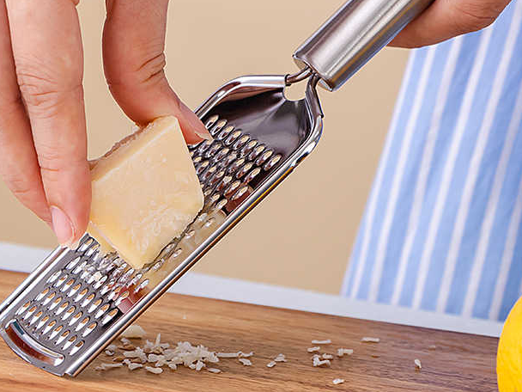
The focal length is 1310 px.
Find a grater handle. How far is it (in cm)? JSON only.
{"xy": [389, 2], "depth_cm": 41.7}
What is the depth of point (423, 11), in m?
0.433
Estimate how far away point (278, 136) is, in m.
0.426
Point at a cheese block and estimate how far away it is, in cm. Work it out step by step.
Position in the image: (144, 192)
Opposite edges: (122, 256), (170, 115)
Size in pixels = √((170 − 122)² + (256 − 115)²) = 149 px
Real size ≈ 4.5 cm
Distance = focal length × real size ÷ size in pixels = 1310 × 4.5 ÷ 149 = 39.6 cm
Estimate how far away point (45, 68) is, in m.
0.371
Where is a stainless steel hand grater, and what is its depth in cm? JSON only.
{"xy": [228, 164], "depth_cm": 42.8}
